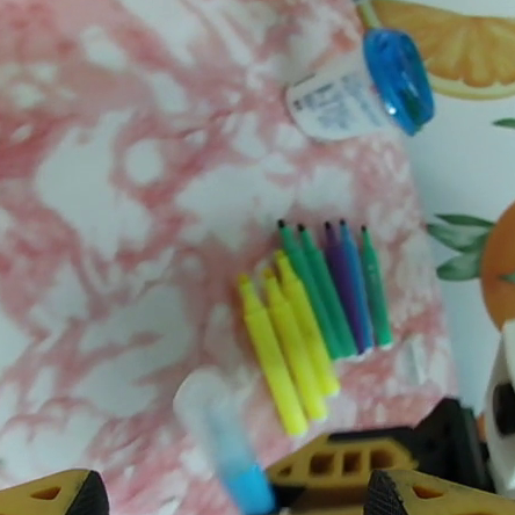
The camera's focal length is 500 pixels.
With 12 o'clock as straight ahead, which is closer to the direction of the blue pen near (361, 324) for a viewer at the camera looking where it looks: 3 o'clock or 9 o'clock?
3 o'clock

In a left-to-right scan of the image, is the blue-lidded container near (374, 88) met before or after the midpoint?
after

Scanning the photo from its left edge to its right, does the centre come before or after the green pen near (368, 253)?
before

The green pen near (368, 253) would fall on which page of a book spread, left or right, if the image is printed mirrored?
left

